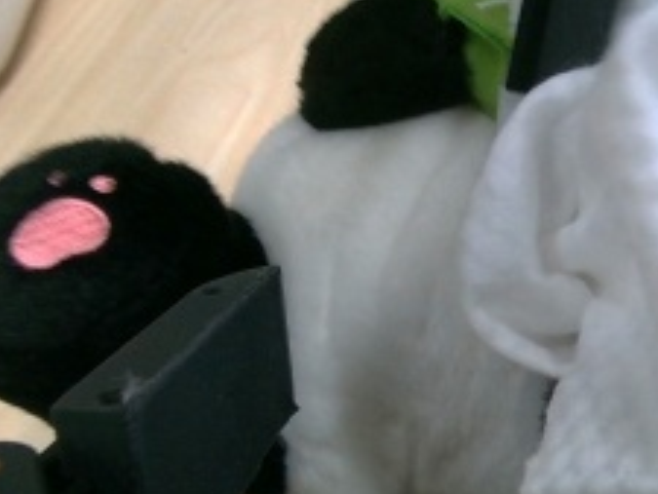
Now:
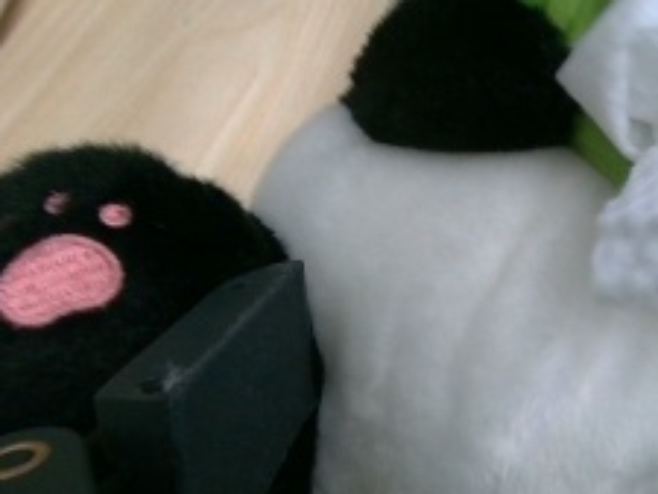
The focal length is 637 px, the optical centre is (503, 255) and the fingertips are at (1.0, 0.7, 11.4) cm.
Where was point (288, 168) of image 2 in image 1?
[256, 164]
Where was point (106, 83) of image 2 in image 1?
[111, 109]
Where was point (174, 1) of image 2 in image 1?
[171, 32]
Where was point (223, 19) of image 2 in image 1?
[218, 46]
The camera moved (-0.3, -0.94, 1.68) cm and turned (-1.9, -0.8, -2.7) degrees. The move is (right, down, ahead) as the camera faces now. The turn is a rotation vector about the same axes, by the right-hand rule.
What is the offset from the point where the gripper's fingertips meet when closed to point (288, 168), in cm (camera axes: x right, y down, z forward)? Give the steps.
In image 1: (256, 164)
Lens distortion: small
Without the rotation = (256, 164) rotated by (1.9, 0.8, 2.7) degrees = (270, 132)
Parallax in y = 132 - 168 = -36 px
Pixels from centre = 132 - 255 = -123 px
Depth = (focal length * move down - pixels from centre * move ahead) / parallax = (637 * (-0.94) - (-123) * 1.68) / (-36) = (-598.78 - (-206.64)) / (-36) = -392.14 / (-36) = 10.9 cm
Right of the camera = (x - centre x) * depth / focal length = (288 - 503) * 10.9 / 637 = -3.7 cm
Down from the camera = (y - centre y) * depth / focal length = (168 - 255) * 10.9 / 637 = -1.5 cm
Offset = (right, down, depth) - fingertips = (-3.7, -1.5, 10.9) - (1.0, 0.7, 11.4) = (-4.7, -2.2, -0.5) cm
Between the fingers? no
